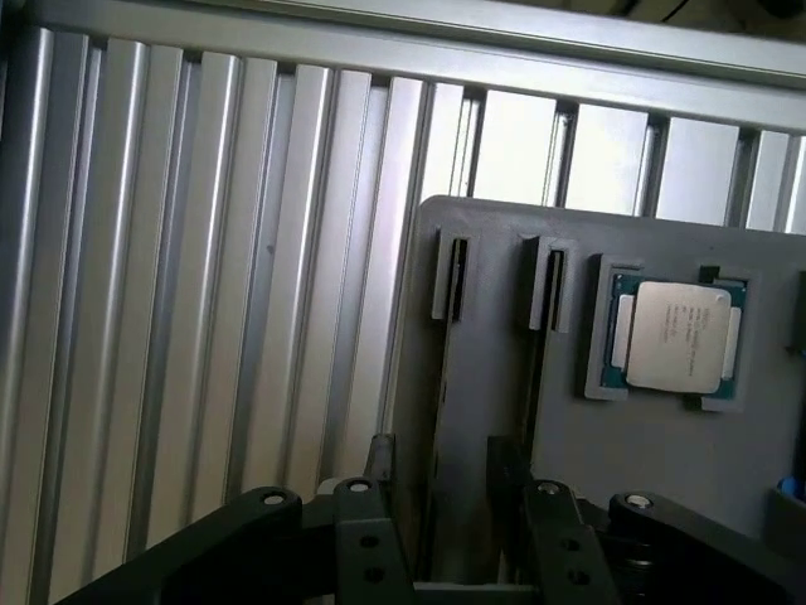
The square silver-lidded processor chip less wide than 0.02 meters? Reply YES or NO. NO
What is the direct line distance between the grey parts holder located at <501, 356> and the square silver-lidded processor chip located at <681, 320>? approx. 0.071 meters
